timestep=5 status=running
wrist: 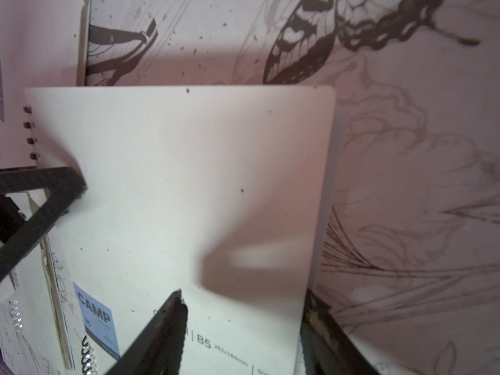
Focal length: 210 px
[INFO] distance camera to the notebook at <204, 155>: 3 inches
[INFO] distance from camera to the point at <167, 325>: 3 inches
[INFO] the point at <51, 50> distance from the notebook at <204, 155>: 7 inches
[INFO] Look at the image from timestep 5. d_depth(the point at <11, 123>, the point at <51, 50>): 2 inches
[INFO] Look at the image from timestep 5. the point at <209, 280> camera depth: 4 inches
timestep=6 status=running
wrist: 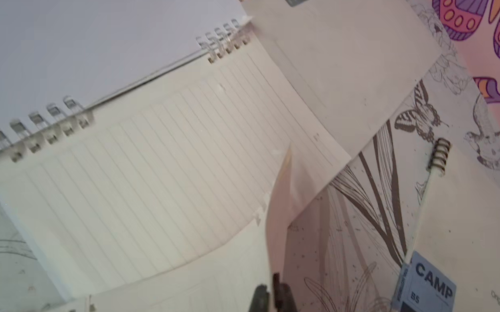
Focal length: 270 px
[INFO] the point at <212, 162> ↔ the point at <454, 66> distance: 15 inches
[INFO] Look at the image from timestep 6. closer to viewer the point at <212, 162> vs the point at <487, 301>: The point at <212, 162>
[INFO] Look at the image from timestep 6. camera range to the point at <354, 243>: 9 inches
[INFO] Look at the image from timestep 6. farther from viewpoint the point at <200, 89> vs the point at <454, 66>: The point at <454, 66>
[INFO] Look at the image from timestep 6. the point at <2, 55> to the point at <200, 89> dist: 5 inches
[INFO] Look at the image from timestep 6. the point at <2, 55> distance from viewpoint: 7 inches
